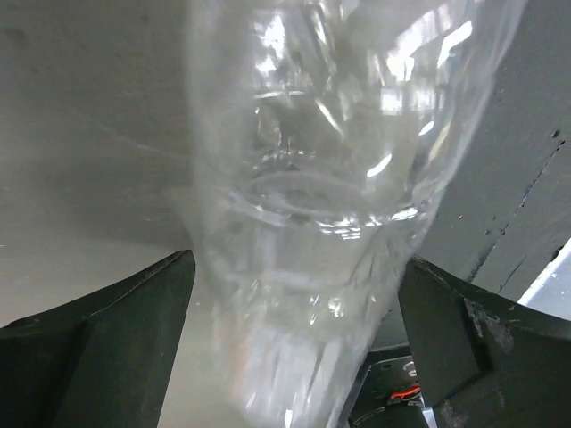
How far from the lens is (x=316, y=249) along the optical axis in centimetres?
16.6

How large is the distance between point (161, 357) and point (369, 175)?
0.103 m

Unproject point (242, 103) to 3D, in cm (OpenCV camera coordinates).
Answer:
(-1.6, -3.7, 11.7)

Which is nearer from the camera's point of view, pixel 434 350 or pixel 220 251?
pixel 434 350

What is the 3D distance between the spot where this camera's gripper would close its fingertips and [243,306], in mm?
54

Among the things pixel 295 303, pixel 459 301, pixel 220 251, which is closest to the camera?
pixel 459 301

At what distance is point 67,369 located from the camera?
0.068m

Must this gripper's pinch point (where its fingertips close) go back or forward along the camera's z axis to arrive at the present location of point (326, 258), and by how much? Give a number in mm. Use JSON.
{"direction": "forward", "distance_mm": 21}

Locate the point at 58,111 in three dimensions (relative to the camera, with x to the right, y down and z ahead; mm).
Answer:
(-71, -31, 106)

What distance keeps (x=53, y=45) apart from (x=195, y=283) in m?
0.111

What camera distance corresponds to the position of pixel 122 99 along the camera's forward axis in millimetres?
108

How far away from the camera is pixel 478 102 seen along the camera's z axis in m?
0.134

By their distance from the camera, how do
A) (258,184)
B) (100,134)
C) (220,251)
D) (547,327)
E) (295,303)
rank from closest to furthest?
1. (547,327)
2. (100,134)
3. (258,184)
4. (220,251)
5. (295,303)

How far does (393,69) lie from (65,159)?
0.115 m

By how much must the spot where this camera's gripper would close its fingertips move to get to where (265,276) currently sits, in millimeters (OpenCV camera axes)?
(-13, 12, 24)

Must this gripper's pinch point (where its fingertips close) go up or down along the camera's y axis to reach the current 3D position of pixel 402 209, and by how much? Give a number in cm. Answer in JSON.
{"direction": "up", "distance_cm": 2.2}

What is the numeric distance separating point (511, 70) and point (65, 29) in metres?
0.147

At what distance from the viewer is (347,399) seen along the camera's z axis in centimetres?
29.7

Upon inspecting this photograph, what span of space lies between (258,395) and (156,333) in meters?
0.176

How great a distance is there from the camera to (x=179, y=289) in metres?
0.133

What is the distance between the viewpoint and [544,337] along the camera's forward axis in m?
0.061

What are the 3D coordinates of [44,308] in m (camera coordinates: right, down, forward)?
(-0.113, 0.043, 0.158)

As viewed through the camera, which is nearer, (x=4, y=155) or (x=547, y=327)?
(x=547, y=327)

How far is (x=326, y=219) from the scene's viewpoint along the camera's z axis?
0.154 meters

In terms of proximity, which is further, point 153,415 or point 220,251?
point 220,251

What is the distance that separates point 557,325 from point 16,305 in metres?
0.196

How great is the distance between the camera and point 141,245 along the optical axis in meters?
0.146
